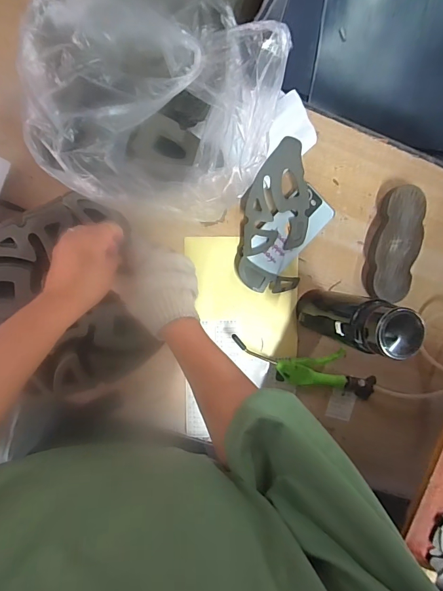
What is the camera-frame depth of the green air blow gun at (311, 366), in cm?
63.7
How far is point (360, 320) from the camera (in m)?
0.513
